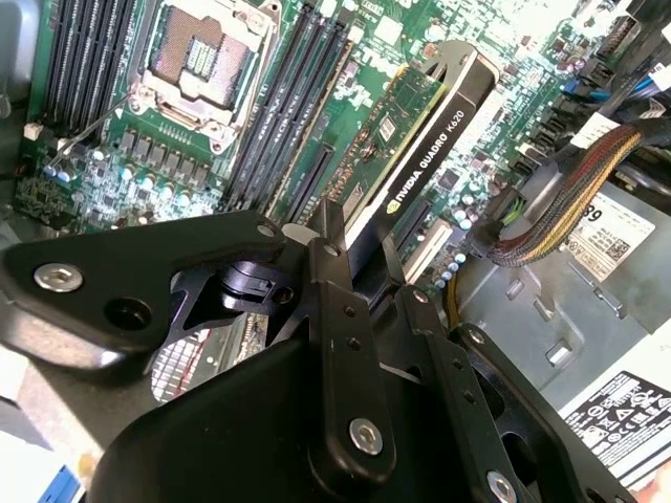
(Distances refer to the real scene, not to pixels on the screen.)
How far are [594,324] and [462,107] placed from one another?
15.1 cm

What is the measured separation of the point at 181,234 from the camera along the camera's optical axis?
0.295 feet

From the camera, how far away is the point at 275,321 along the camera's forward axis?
4.42 inches

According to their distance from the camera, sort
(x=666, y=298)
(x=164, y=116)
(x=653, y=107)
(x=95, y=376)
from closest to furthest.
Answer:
(x=95, y=376) < (x=666, y=298) < (x=653, y=107) < (x=164, y=116)

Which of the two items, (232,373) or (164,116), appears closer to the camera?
(232,373)

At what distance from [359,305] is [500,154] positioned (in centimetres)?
23.4

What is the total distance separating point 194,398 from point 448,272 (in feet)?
0.919

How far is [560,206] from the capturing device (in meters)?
0.224

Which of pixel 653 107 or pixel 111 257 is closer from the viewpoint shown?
pixel 111 257

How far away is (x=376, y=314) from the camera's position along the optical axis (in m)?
0.129

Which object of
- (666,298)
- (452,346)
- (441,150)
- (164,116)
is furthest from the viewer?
(164,116)

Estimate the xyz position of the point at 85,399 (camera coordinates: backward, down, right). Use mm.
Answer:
(-60, 22, -36)

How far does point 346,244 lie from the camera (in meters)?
0.122

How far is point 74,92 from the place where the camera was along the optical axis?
0.263m

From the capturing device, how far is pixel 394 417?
0.078 metres

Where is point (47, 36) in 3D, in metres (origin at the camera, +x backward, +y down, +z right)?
(-0.248, -0.130, -0.173)

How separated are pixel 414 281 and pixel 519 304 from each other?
0.265ft

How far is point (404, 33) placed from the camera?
251mm

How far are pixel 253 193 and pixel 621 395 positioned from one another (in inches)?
9.70

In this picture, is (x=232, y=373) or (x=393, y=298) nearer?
(x=232, y=373)

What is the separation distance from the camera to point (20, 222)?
294 millimetres

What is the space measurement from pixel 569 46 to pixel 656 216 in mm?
122

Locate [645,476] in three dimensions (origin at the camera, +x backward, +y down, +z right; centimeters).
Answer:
(-22.5, 12.4, 17.0)
